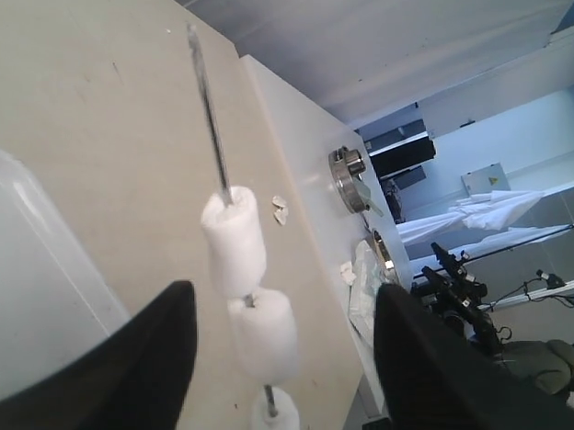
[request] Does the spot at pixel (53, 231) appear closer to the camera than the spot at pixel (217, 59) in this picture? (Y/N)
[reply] Y.
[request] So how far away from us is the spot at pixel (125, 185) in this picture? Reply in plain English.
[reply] The spot at pixel (125, 185) sits about 42.5 centimeters away.
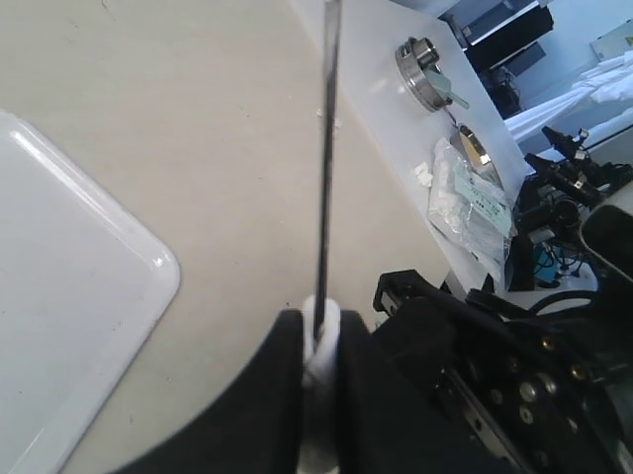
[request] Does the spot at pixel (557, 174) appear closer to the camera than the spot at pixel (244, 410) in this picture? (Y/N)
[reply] N.
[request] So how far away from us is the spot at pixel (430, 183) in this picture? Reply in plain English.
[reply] The spot at pixel (430, 183) sits about 100.6 centimeters away.
